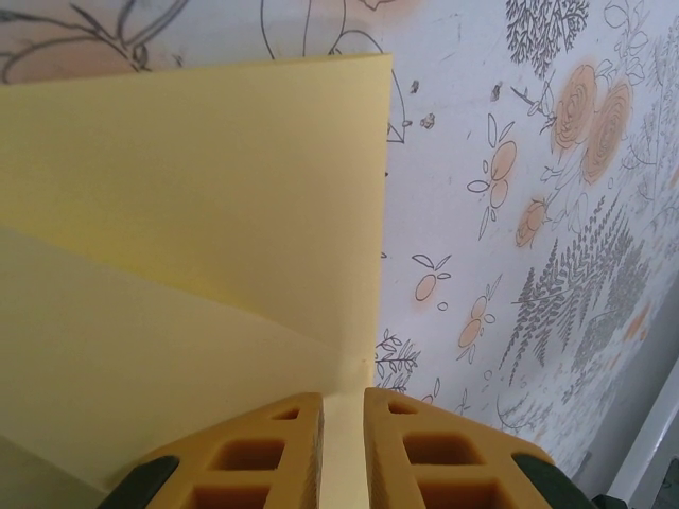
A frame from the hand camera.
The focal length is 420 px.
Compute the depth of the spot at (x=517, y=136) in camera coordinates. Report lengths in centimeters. 11.7 centimeters
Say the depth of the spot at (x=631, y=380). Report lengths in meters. 0.600 meters
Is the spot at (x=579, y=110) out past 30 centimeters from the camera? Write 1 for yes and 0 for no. 0
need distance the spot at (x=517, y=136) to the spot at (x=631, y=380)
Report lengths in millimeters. 650 millimeters
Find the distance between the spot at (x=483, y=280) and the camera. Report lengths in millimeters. 138 millimeters
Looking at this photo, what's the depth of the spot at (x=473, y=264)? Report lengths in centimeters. 12.9 centimeters
